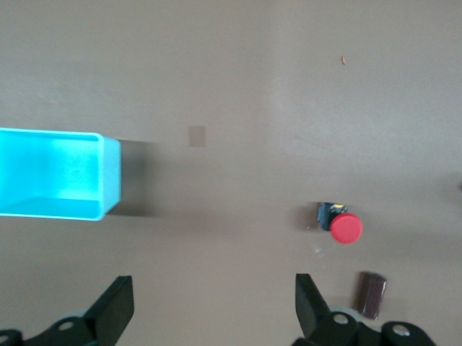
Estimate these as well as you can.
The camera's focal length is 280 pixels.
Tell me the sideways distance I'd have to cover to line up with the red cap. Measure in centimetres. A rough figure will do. For the red cap: 15 cm right.
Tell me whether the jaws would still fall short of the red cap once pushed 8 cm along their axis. Yes.
